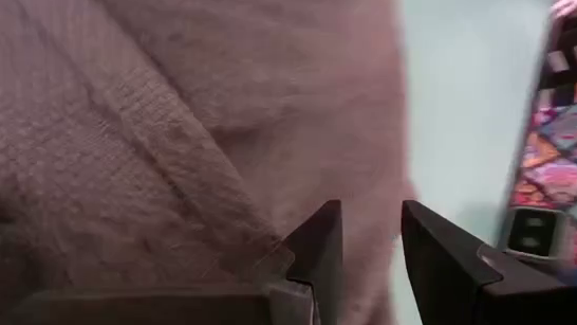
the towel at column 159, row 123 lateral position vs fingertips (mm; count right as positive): -68
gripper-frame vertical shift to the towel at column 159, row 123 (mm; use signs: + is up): 28
